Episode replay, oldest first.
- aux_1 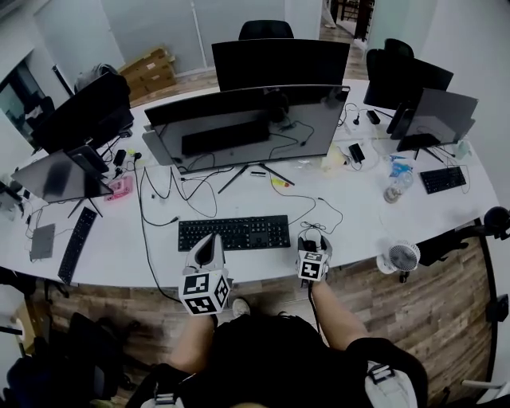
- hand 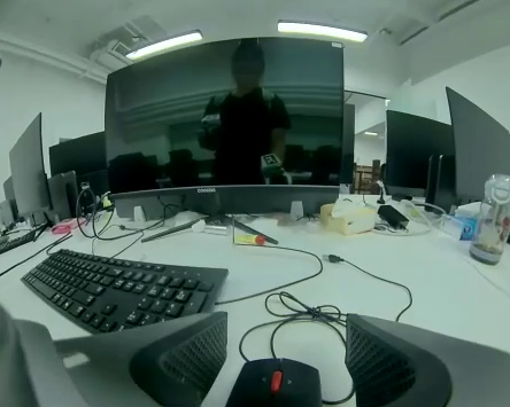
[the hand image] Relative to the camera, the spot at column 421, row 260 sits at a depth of 22.3 centimeters.
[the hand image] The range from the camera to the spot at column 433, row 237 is 29.9 centimeters.
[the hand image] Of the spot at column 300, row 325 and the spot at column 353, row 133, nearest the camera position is the spot at column 300, row 325.
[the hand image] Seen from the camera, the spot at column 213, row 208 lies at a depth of 53.5 centimeters.
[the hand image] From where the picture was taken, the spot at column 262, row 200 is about 52.8 centimeters away.
